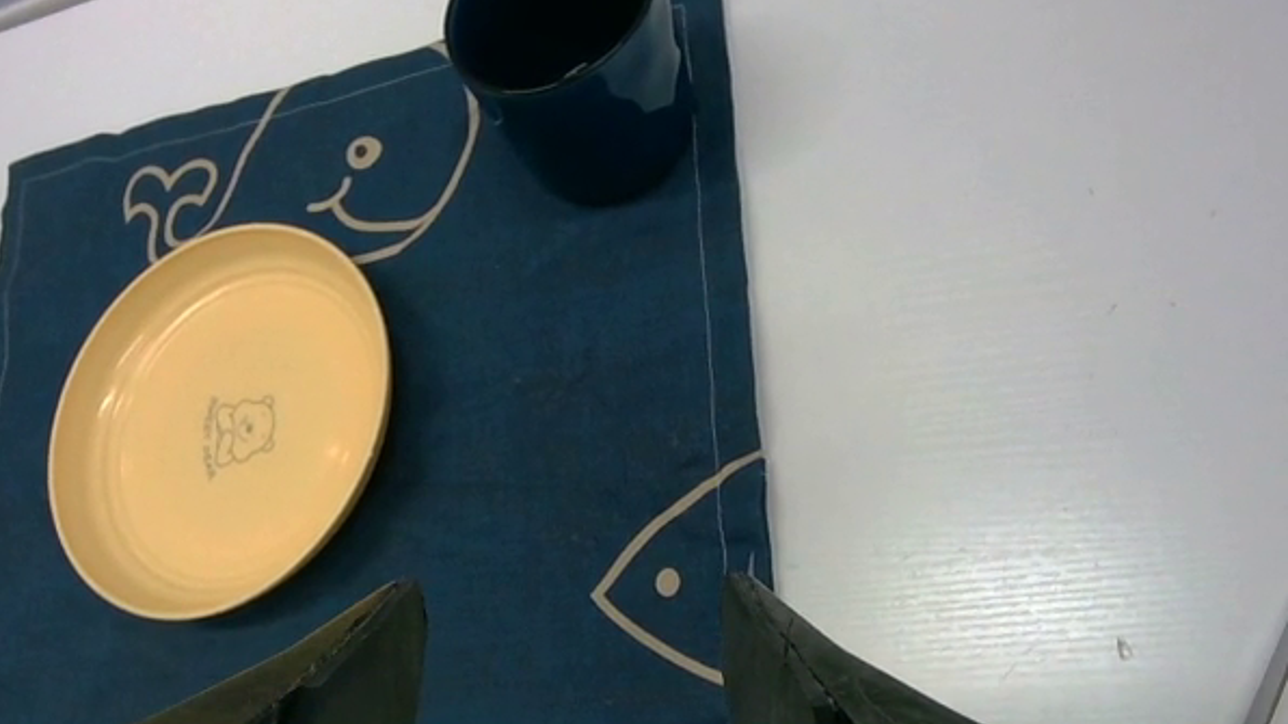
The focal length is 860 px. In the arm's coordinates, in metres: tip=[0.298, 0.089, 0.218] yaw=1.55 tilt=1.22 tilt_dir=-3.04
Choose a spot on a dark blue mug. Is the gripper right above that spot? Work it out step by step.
Dark blue mug: pixel (565, 46)
Spot straight below the gripper: (755, 691)
Error right in the picture ≈ -0.056 m
Error up in the picture ≈ 0.277 m
Picture right, in the arm's axes = (cos(yaw), sin(yaw)) = (cos(1.55), sin(1.55)) = (0.021, 1.000)
Picture up, in the arm's axes = (-sin(yaw), cos(yaw)) = (-1.000, 0.021)
Move = error right × picture right + error up × picture up = -0.056 × (0.021, 1.000) + 0.277 × (-1.000, 0.021) = (-0.278, -0.050) m
New position = tip + move = (0.298, 0.089) + (-0.278, -0.050) = (0.020, 0.039) m
Length of the move = √((-0.278)² + (-0.050)²) = 0.282 m
Lined up (within 0.02 m)? 0.282 ≥ 0.02, so no
